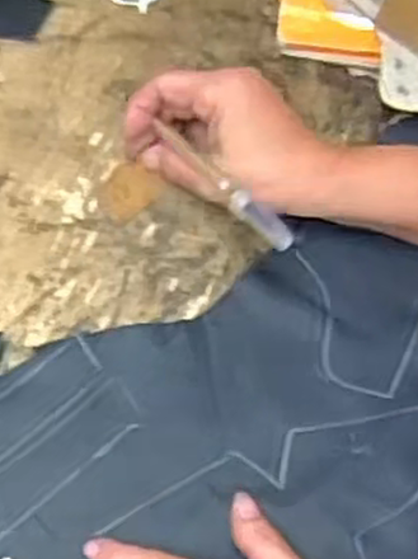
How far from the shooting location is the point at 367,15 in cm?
54.1

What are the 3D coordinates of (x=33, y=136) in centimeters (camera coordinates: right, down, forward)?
(-10.4, -8.5, 54.3)

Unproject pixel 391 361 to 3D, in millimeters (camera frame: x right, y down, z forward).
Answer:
(93, 42, 462)

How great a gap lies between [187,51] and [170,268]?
15.8 centimetres

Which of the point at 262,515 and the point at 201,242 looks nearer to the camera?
the point at 262,515

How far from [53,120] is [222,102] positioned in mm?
126

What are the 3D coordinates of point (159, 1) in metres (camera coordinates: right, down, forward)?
(-0.032, -0.179, 0.599)

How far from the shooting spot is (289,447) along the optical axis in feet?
1.43

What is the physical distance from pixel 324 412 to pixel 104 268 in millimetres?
143

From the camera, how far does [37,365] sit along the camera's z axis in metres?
0.46

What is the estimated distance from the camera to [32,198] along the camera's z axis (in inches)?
20.46

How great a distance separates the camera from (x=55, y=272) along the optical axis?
492 mm

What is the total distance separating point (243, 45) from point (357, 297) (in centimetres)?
19.2

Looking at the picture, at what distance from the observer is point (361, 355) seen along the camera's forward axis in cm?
46.4

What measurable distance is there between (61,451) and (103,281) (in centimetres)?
10.0

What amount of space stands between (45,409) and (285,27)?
0.889ft

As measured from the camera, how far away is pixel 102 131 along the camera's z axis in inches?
21.41

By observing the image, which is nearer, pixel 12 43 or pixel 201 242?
pixel 201 242

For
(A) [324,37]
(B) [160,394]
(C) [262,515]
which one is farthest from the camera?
(A) [324,37]

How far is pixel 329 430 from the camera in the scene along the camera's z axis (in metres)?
0.44

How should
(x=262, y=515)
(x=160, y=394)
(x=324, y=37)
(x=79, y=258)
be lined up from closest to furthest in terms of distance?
(x=262, y=515)
(x=160, y=394)
(x=79, y=258)
(x=324, y=37)

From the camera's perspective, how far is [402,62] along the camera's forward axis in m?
0.52
